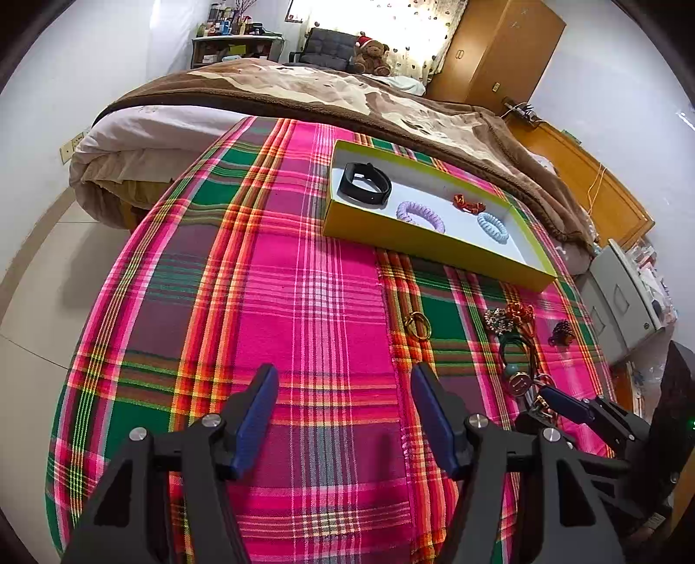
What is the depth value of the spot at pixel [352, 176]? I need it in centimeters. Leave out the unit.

25.5

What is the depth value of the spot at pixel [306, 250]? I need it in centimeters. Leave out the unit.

19.7

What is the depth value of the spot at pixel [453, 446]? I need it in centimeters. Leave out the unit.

6.9

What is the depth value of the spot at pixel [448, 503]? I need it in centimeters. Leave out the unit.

11.3

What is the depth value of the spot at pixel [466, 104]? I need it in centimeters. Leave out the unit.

142.6

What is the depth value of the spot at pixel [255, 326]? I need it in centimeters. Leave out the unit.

15.1

